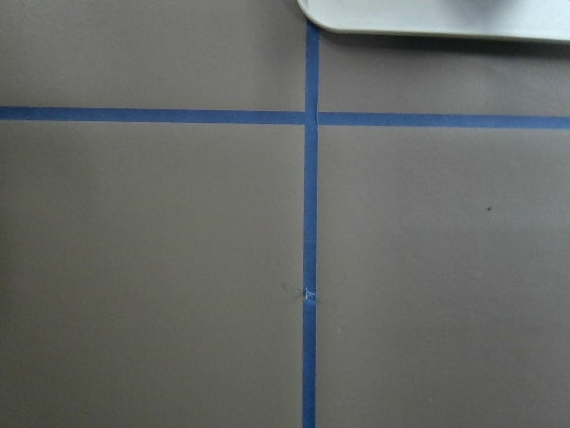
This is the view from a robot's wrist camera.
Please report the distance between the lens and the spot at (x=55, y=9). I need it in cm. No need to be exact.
34 cm
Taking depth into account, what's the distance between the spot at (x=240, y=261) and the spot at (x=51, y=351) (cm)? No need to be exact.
16 cm
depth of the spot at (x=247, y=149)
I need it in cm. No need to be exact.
34 cm
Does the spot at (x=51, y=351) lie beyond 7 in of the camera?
yep
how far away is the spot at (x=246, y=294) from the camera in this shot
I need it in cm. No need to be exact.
35 cm
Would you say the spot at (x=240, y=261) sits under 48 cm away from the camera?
yep
